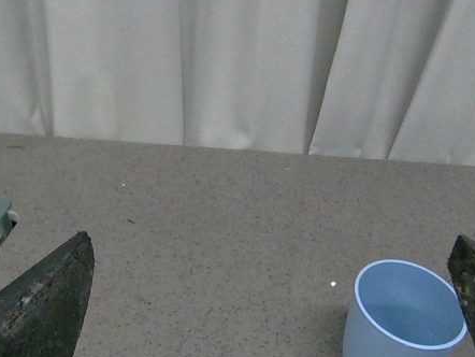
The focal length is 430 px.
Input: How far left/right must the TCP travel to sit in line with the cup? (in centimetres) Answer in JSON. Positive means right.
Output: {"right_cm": 13.8}
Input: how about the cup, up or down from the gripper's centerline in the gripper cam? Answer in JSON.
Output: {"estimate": "down"}
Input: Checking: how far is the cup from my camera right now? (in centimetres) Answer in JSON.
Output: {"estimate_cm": 35.8}
